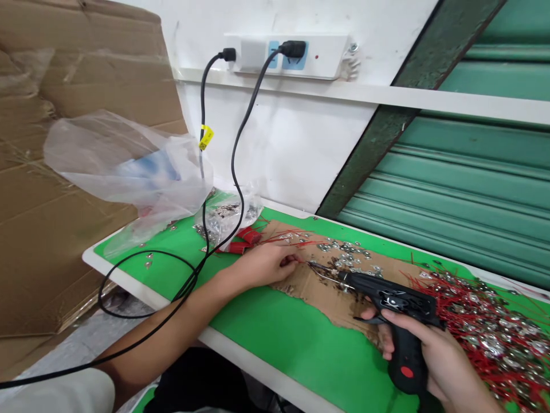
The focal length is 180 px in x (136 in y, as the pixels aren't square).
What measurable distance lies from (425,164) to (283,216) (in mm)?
311

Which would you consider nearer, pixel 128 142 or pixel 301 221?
pixel 128 142

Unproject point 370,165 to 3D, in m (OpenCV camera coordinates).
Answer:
(0.181, -0.104, 0.360)

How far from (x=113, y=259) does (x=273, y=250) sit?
34.1 cm

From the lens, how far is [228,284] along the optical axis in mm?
269

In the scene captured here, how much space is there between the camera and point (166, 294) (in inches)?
12.03

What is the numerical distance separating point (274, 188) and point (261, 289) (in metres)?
0.330

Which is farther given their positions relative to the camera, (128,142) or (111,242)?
(111,242)

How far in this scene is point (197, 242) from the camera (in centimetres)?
39.4

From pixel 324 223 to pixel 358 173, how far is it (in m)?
0.181

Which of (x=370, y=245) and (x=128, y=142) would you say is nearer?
(x=128, y=142)

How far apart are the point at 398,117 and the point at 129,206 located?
579mm

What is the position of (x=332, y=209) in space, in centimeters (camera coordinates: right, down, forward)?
(15.1, 0.9, 49.4)

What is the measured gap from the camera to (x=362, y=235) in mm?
459

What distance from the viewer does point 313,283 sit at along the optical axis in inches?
13.64

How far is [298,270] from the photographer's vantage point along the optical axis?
1.196 feet

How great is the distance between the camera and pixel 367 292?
0.291m

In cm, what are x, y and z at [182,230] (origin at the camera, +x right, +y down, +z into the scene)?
(-22.5, 7.7, 41.5)

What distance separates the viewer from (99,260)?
0.345m

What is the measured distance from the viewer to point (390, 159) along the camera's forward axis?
0.356m

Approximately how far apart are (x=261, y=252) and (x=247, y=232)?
0.092 m
